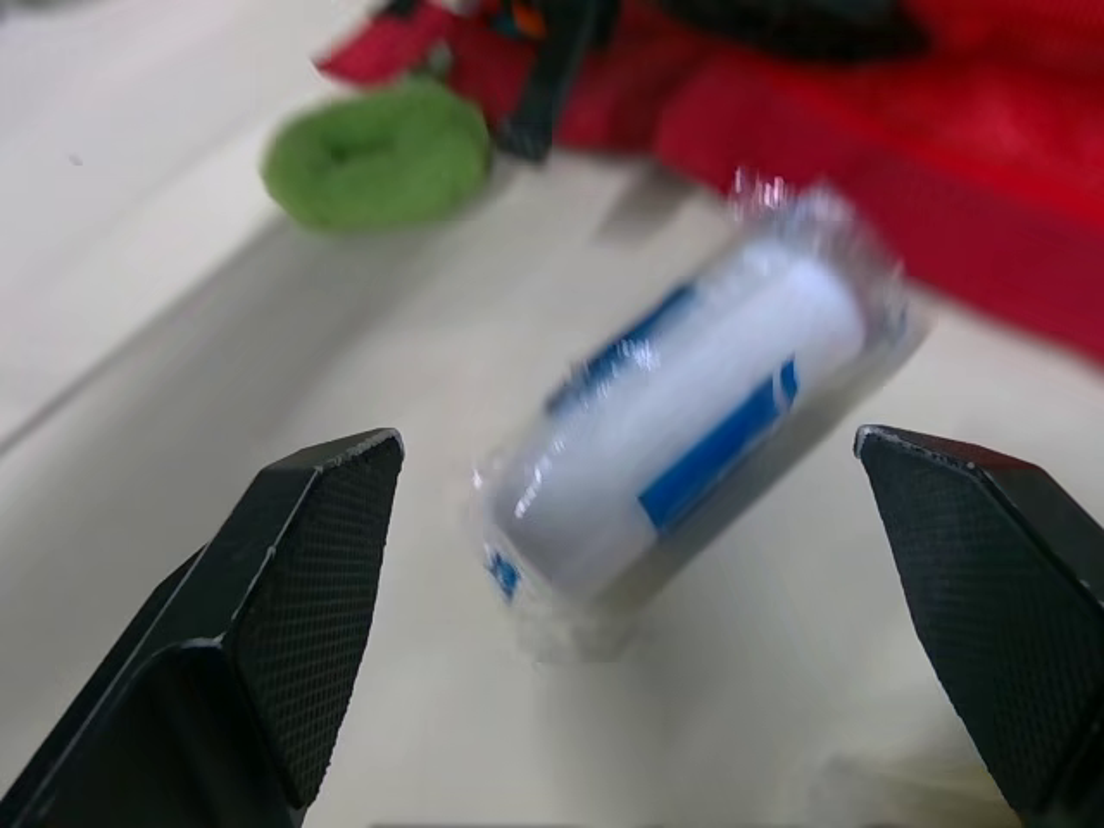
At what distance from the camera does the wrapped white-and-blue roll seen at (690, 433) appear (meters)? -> roughly 0.126 meters
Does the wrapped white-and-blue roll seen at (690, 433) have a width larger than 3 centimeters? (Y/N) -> Y
